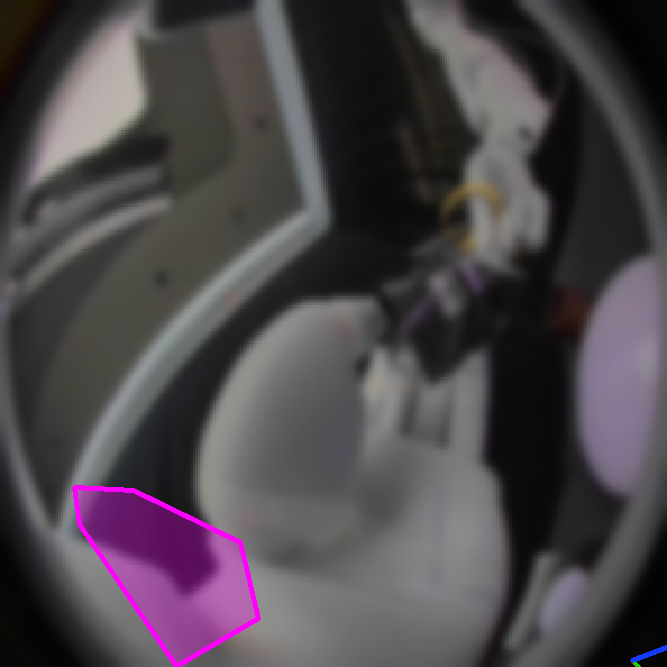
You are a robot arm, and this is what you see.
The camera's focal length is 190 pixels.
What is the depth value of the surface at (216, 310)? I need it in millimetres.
Looks like 1159 mm.
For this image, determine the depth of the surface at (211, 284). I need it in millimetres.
Looks like 1119 mm.
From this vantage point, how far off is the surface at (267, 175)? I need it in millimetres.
The camera is 1102 mm from the surface at (267, 175).
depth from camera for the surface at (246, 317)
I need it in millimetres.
Approximately 1180 mm.
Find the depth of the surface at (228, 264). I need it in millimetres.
Somewhere near 1163 mm.
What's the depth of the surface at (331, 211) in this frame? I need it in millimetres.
Depth: 1576 mm.
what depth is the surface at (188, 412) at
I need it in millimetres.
Around 843 mm.
